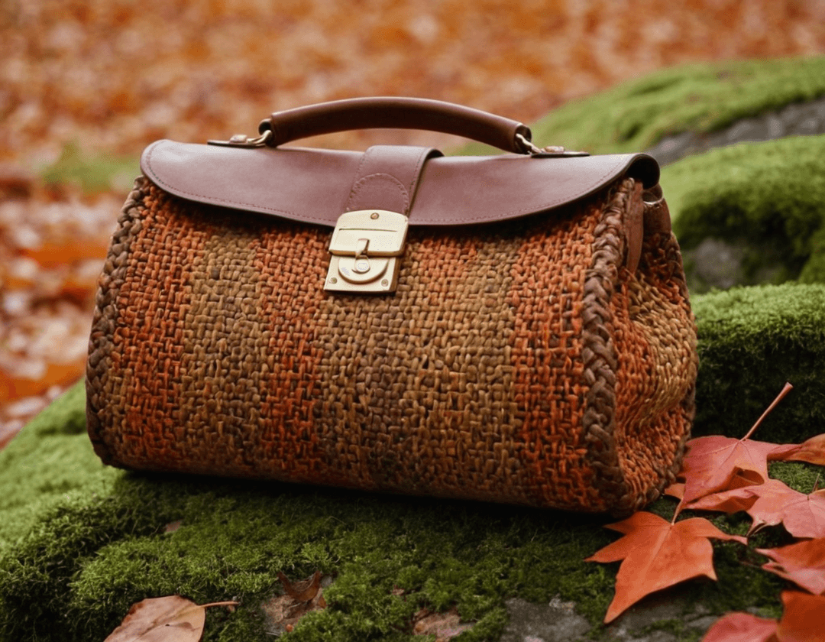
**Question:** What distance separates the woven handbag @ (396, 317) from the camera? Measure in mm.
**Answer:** 614

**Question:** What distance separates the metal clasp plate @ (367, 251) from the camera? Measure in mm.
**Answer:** 627

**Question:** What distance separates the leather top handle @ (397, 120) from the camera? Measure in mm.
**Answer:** 680

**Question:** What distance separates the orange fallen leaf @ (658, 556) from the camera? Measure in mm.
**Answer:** 556

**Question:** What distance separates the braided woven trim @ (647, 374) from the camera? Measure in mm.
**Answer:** 607

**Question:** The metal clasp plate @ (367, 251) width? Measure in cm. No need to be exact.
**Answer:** 4

